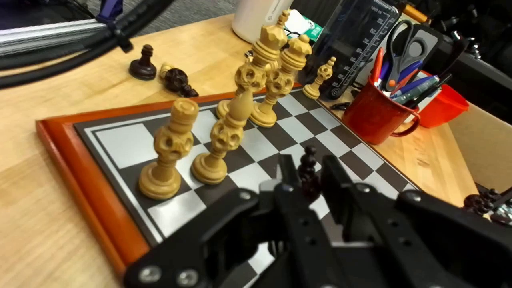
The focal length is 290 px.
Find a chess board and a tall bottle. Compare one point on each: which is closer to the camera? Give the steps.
Chess board: at (102, 200), depth ≈ 19.5 cm
Tall bottle: at (351, 48), depth ≈ 46.0 cm
Comparison: 19.5 < 46.0
Closer: chess board
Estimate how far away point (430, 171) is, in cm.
49.8
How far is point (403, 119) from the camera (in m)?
0.448
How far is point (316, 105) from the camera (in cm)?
44.6
